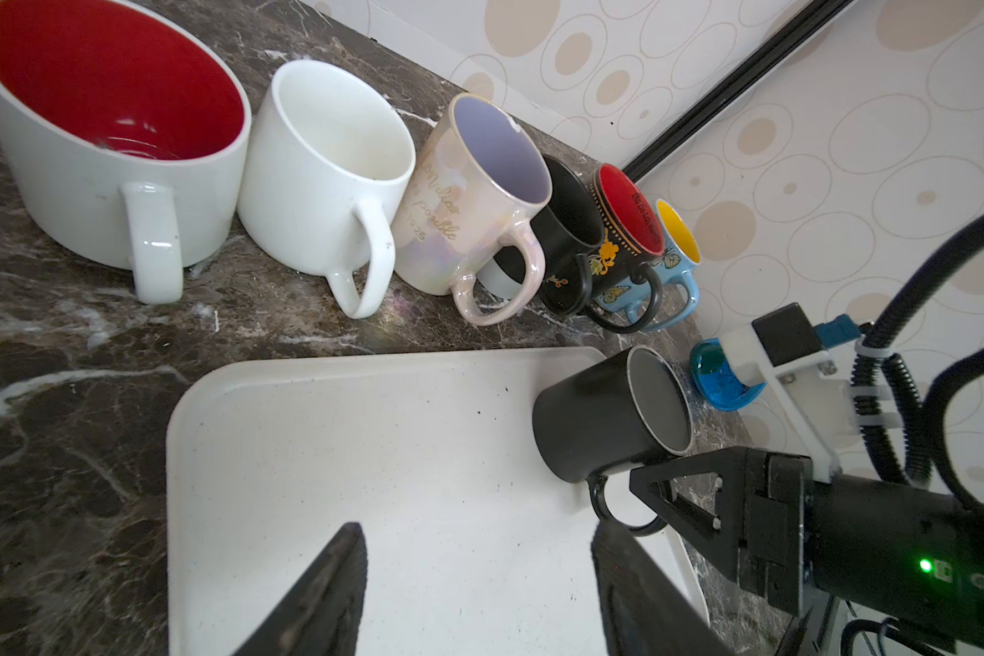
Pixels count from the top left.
If the left and right halves of the photo were swapped, would the handle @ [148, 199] end up in the right half?
yes
If the black mug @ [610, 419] and the handle are sorted by x with reverse=True, which ends up last, the handle or the black mug?
the handle
Suppose the picture is drawn on a screen starting at its top row. Which shows up first, the black mug or the handle?
the handle
Which would a tape measure from the camera show a smaller reading for, the black mug or the handle?
the handle
Of the handle and the black mug, is the handle the one that isn't nearer the camera?
no
